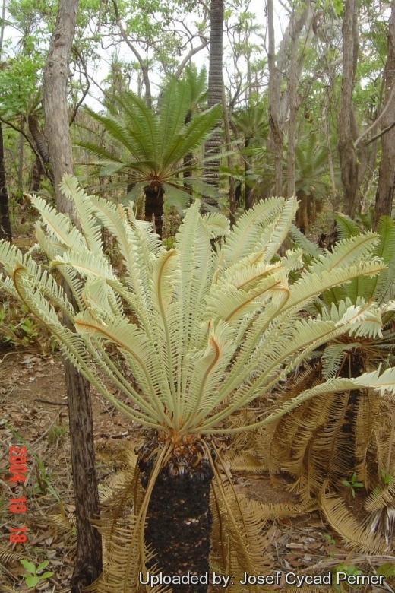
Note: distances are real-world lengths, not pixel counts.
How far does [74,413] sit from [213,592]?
102cm

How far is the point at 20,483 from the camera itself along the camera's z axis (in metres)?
3.13

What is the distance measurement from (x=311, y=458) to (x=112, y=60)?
1214 cm

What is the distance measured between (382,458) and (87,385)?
2.04m

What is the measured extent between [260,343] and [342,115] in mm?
3817

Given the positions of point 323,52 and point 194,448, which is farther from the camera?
point 323,52

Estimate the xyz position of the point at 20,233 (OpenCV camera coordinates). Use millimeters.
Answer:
(-3401, -1207, 9320)

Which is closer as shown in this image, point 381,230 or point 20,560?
point 20,560

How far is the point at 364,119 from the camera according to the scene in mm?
16359

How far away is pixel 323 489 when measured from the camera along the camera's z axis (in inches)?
118

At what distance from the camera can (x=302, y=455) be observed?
122 inches

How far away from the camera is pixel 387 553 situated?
2.59m

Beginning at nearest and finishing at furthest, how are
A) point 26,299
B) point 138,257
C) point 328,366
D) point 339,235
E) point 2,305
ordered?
point 26,299
point 138,257
point 328,366
point 339,235
point 2,305

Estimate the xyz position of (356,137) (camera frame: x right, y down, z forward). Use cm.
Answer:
(188, -187, 573)

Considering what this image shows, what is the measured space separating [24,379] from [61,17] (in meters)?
3.21

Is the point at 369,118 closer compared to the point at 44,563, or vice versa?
the point at 44,563

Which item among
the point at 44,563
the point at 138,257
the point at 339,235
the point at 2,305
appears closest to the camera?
the point at 138,257

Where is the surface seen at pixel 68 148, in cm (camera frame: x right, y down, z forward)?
(-54, -62, 203)

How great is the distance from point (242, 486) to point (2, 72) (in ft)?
20.2

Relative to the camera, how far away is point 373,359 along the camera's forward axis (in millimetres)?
3225

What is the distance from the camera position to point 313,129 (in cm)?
1169

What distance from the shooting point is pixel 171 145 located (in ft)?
17.1

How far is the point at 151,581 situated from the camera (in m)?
1.78
